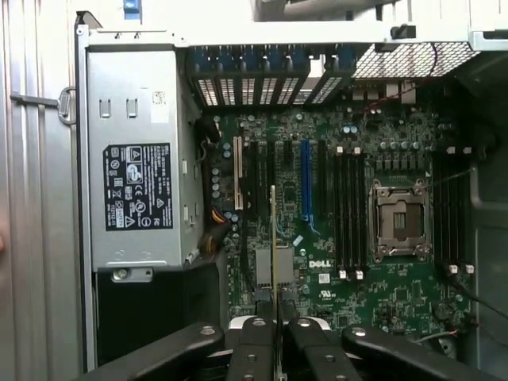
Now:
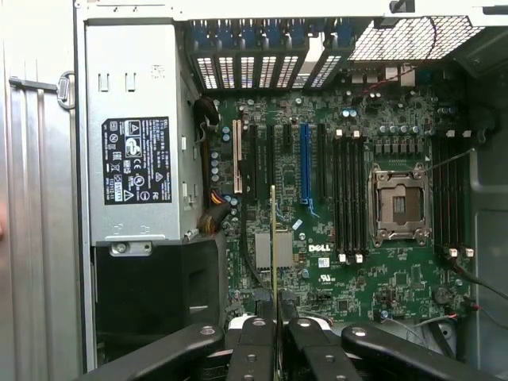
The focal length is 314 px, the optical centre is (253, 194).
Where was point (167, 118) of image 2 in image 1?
[168, 144]
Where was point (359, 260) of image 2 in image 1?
[360, 277]
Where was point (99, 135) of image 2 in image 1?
[100, 161]
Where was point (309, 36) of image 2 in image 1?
[310, 58]
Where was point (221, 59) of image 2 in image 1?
[221, 80]
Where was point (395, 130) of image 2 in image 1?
[396, 146]
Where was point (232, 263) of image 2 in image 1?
[233, 279]
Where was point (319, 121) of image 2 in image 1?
[320, 137]
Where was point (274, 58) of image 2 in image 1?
[275, 78]
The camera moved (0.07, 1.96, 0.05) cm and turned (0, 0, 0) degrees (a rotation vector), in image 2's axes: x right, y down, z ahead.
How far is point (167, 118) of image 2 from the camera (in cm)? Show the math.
Same point in image 1: (168, 144)
Lens distortion: small
Without the rotation = (168, 144) rotated by (0, 0, 0) degrees = (168, 144)
Disparity in y = 144 - 118 = 26 px
Pixels from centre = 144 - 194 = -50 px
Depth = (focal length * move down - pixels from centre * move ahead) / disparity = (314 * 1.96 - (-50) * 0.05) / 26 = (615.44 - (-2.5)) / 26 = 617.94 / 26 = 23.8 cm
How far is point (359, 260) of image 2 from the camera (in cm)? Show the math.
Same point in image 1: (360, 277)
Lens distortion: small
Without the rotation = (360, 277) rotated by (0, 0, 0) degrees = (360, 277)
Disparity in y = 277 - 260 = 17 px
Pixels from centre = 277 - 194 = 83 px
Depth = (focal length * move down - pixels from centre * move ahead) / disparity = (314 * 1.96 - 83 * 0.05) / 17 = (615.44 - 4.15) / 17 = 611.29 / 17 = 36.0 cm
